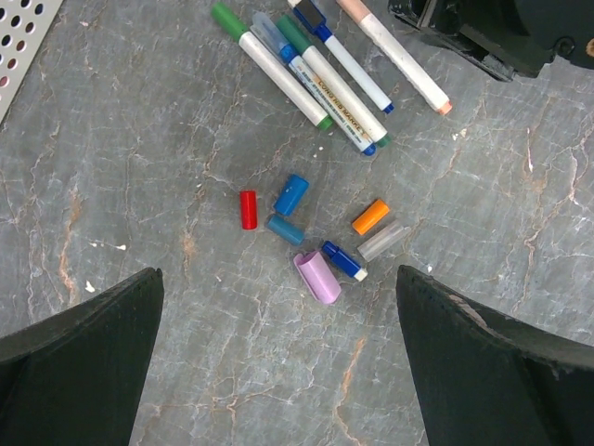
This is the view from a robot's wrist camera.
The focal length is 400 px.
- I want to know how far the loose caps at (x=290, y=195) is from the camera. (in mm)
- From where the picture was taken, the loose caps at (x=290, y=195) is about 310 millimeters away.
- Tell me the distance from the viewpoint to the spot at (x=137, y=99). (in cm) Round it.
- In this image, the depth of the spot at (x=137, y=99) is roughly 31 centimeters.
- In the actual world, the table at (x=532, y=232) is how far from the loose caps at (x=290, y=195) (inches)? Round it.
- A string stretched from the table at (x=532, y=232) to the loose caps at (x=290, y=195) would measure 8 inches.
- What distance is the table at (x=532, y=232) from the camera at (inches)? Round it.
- From the viewpoint of this photo, the table at (x=532, y=232) is 13 inches away.
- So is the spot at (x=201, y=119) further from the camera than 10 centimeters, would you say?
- Yep.
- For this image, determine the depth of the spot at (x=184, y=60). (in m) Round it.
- The spot at (x=184, y=60) lies at roughly 0.31 meters from the camera.
